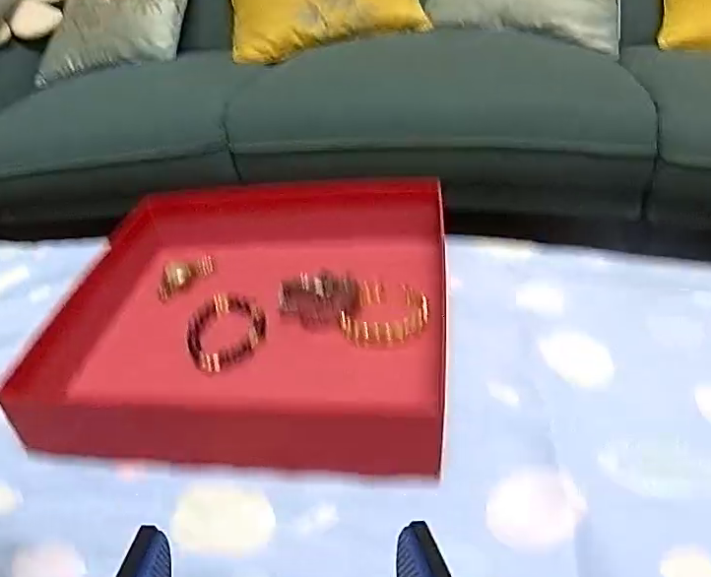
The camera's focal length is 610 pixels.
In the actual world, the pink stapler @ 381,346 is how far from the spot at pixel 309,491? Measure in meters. no pink stapler in view
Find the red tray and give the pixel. 222,444
